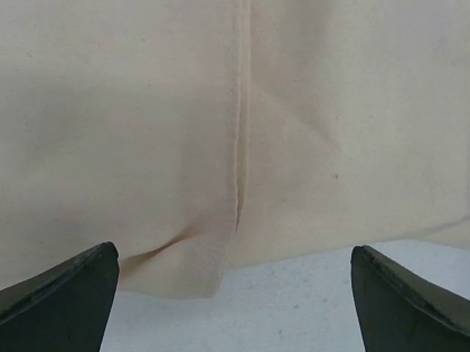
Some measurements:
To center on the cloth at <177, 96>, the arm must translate left.
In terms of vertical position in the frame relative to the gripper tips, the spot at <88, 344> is further down.
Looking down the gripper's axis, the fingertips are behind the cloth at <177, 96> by 10.7 centimetres.
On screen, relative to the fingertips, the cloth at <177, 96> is higher.
